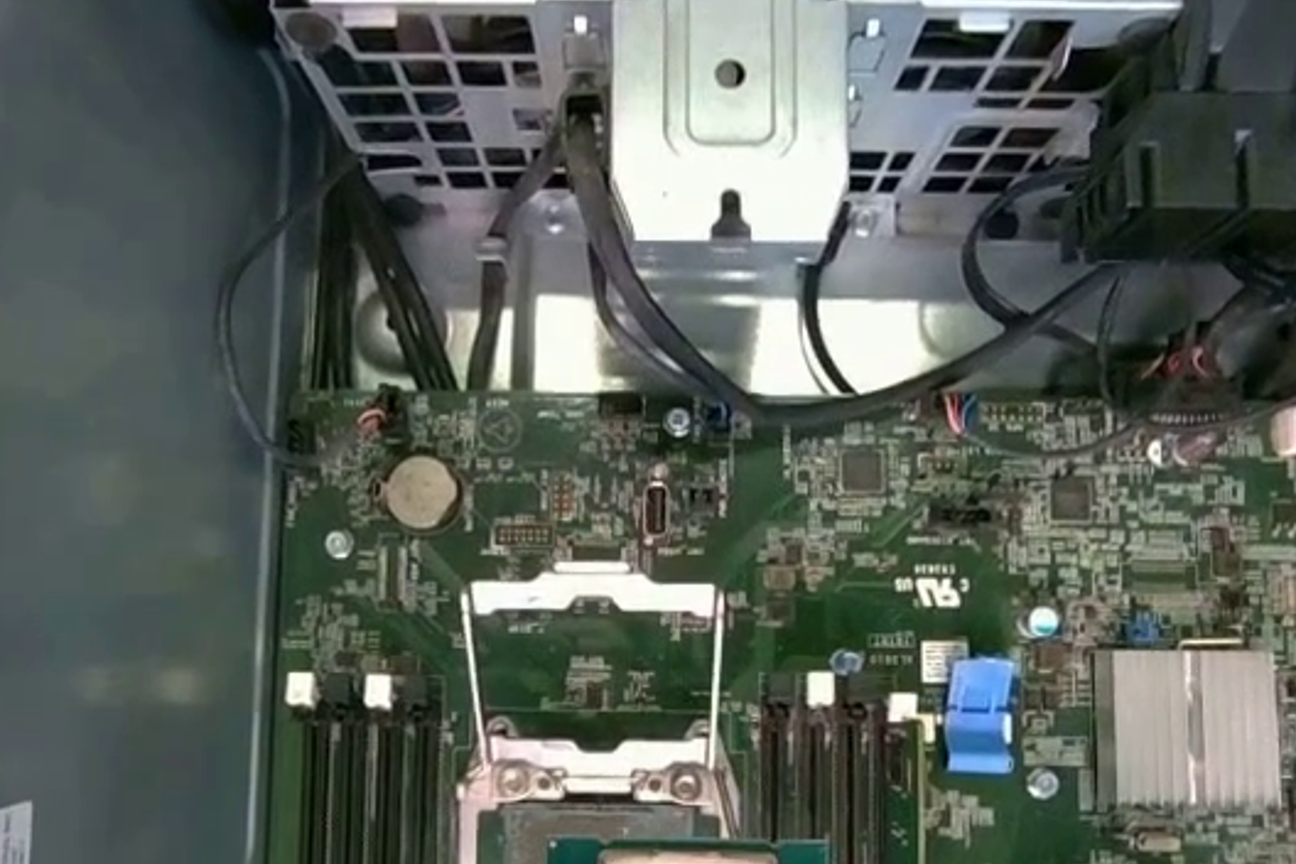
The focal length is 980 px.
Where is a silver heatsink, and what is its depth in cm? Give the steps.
Pixel: (1186, 715)
Edges: (1098, 729), (1277, 729)
Apparent size = 1277 - 1098 = 179 px
True size ≈ 4.6 cm
Depth = focal length · true size / apparent size = 980 · 4.6 / 179 = 25.2 cm
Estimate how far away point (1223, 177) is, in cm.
20.1
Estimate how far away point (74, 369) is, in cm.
17.1
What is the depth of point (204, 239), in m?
0.227
